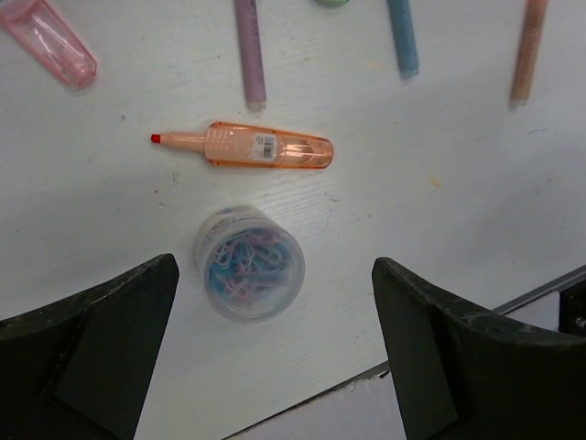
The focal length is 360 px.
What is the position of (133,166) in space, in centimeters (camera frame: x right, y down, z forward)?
(-9.2, -3.4, 21.6)

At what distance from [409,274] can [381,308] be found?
0.02m

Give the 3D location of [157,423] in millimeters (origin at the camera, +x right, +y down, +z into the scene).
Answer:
(-93, 145, 258)

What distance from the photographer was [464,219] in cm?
30.7

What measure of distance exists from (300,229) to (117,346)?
173mm

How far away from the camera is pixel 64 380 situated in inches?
3.03

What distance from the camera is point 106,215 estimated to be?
21.7cm

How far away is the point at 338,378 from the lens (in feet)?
0.99

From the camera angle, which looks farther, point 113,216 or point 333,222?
point 333,222

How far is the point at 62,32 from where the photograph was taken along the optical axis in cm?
18.7

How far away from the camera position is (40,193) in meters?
0.20

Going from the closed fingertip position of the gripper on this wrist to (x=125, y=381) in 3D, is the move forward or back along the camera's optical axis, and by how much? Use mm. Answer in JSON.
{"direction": "back", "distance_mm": 44}

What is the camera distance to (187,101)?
0.714 feet

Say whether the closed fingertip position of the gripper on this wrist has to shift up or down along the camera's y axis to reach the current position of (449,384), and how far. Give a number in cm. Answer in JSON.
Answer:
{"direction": "down", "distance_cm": 1.9}

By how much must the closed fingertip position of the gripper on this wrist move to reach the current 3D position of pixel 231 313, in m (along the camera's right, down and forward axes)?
(-0.027, 0.036, 0.060)

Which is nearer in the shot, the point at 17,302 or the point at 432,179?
the point at 17,302

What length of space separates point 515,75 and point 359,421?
32.3 cm

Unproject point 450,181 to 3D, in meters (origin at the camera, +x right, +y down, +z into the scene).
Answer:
(0.135, -0.034, 0.294)

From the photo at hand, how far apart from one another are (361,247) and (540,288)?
21.8cm

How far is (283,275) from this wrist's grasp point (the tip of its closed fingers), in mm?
68

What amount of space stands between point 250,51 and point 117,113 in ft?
0.28

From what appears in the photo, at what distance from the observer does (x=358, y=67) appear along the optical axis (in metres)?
0.25

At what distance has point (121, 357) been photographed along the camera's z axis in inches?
4.05

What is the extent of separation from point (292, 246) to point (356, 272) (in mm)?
91

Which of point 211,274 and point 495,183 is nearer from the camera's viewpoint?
point 211,274

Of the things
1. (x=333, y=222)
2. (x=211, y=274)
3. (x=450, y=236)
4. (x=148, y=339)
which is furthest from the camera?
(x=450, y=236)

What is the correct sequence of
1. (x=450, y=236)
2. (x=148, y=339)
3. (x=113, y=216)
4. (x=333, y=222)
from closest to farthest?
1. (x=148, y=339)
2. (x=113, y=216)
3. (x=333, y=222)
4. (x=450, y=236)
